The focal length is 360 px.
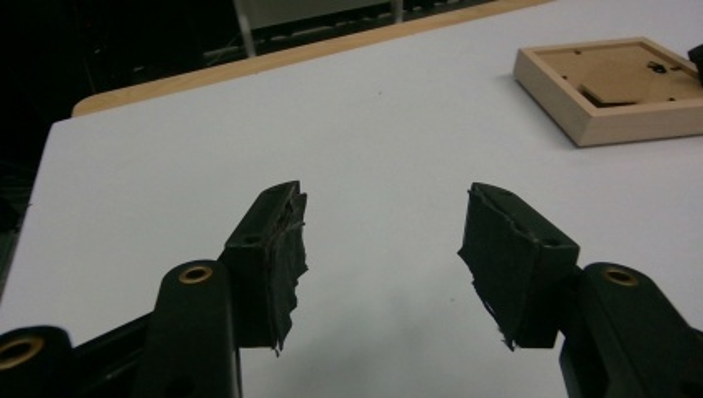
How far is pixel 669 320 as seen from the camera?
0.192 ft

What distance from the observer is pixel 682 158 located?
25.2 centimetres

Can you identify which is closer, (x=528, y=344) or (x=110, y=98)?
(x=528, y=344)

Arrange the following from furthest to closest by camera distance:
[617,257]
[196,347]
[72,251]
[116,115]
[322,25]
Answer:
[322,25] → [116,115] → [72,251] → [617,257] → [196,347]

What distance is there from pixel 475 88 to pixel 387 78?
87 millimetres

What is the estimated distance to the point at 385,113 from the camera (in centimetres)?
31.8

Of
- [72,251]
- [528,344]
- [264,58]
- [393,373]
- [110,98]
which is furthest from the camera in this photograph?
[264,58]

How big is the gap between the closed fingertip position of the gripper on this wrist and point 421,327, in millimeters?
86

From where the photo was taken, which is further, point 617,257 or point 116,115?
point 116,115

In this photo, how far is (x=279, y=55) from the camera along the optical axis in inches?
18.79

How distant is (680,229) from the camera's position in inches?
8.18

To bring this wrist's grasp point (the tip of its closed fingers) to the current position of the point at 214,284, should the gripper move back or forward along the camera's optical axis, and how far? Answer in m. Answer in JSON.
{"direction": "back", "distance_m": 0.046}

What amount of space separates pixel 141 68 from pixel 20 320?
6.455 feet

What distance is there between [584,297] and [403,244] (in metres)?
0.14

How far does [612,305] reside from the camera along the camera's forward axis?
0.202 ft

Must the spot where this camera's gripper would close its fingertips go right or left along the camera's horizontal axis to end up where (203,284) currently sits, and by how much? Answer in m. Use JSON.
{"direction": "left", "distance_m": 0.038}

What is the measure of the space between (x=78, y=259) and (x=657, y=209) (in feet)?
1.17

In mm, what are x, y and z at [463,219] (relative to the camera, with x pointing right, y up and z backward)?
(69, -13, -223)

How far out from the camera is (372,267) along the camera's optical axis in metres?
0.20

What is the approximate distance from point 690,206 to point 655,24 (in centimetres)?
33.6

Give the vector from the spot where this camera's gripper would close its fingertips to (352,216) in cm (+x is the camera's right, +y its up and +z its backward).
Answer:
(-0.9, -0.4, -11.8)

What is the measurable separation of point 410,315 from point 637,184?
0.18m

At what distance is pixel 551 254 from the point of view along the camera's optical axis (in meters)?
0.07

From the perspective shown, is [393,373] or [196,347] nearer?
[196,347]

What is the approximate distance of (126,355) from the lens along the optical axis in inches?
2.59

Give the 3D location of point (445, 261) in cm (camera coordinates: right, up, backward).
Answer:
(5.2, -3.5, -20.2)

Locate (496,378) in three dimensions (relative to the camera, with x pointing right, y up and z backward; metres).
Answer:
(0.063, -0.078, -0.156)
